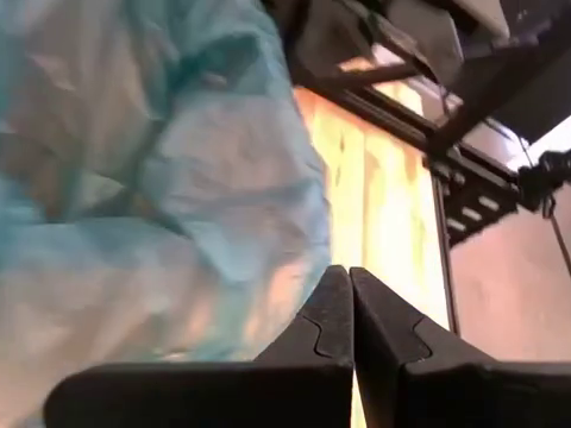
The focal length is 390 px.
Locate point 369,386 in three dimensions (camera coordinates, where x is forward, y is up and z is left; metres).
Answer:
(0.076, -0.035, -0.017)

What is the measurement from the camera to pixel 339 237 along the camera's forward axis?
481 mm

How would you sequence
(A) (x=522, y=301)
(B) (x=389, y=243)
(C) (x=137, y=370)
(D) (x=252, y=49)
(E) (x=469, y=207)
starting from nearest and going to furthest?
(C) (x=137, y=370)
(D) (x=252, y=49)
(B) (x=389, y=243)
(E) (x=469, y=207)
(A) (x=522, y=301)

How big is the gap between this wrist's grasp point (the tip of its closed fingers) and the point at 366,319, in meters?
0.033

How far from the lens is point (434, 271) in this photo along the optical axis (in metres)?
0.526

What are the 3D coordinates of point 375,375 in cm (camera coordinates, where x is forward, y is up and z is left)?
(7.2, -3.1, -1.7)

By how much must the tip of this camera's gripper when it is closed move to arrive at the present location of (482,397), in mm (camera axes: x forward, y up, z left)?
(-72, 2, 0)

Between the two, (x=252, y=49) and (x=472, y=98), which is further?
(x=472, y=98)

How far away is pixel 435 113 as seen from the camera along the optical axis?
702 millimetres

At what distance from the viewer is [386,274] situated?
484 mm

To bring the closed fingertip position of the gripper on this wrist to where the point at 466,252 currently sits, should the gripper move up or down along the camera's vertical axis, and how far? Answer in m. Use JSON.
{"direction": "down", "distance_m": 0.175}

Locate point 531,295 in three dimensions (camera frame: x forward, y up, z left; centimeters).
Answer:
(190.6, -42.7, -128.8)

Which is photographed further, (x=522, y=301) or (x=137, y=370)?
(x=522, y=301)

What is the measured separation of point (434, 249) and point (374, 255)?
120 mm

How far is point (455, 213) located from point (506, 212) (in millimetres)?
101

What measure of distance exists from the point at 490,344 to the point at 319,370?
1886 mm

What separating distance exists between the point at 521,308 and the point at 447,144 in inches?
61.96

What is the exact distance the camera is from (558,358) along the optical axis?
1738 mm

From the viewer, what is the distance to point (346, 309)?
0.247 feet

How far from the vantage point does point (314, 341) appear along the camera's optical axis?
0.206 feet

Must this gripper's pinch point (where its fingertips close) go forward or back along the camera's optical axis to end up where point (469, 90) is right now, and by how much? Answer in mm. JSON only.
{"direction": "forward", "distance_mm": 477}

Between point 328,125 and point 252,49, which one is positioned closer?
point 252,49

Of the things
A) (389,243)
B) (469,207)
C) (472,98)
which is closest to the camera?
(389,243)

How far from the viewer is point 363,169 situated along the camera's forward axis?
57.2 centimetres

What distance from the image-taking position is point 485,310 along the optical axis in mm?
1701

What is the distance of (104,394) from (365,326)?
0.173 feet
